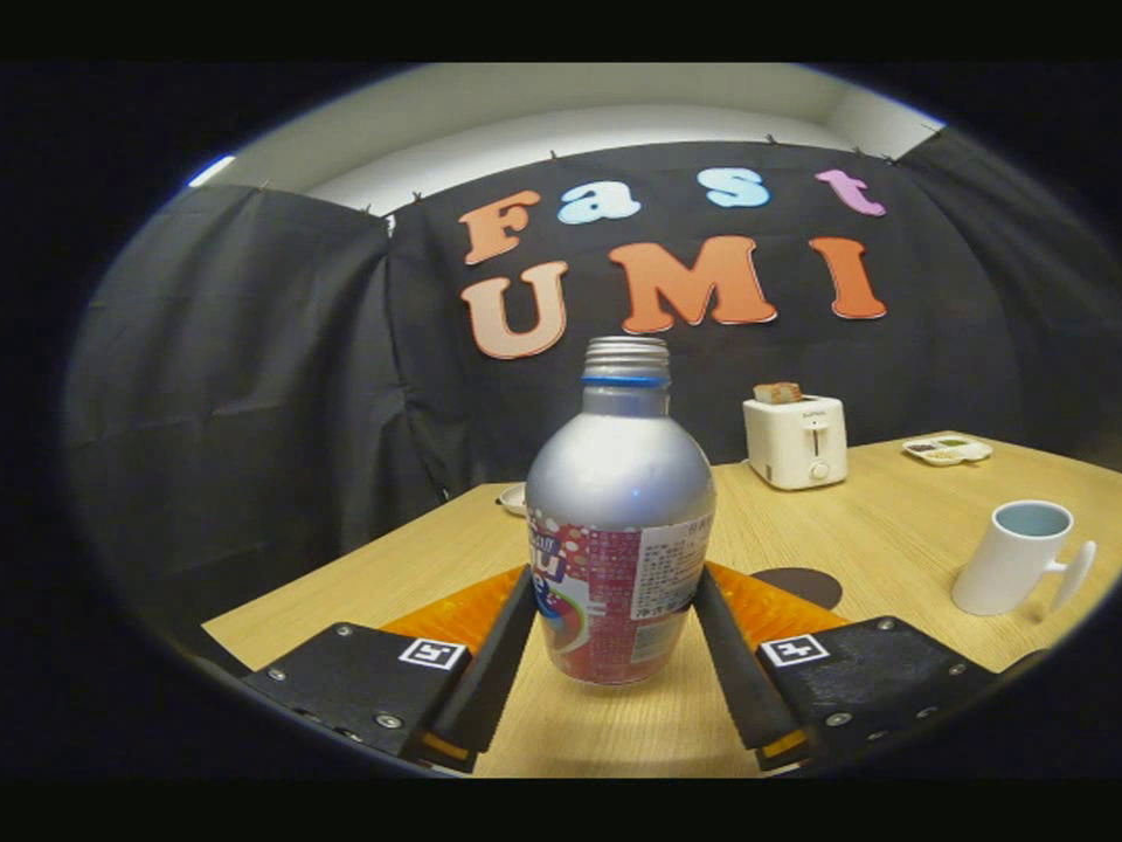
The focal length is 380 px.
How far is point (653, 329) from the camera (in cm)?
90.0
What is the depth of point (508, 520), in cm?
64.4
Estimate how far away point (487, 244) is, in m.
0.963
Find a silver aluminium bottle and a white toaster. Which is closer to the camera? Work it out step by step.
Silver aluminium bottle: pixel (622, 498), depth ≈ 9.8 cm
White toaster: pixel (794, 430), depth ≈ 54.7 cm
Compare the depths: 9.8 < 54.7
Closer: silver aluminium bottle
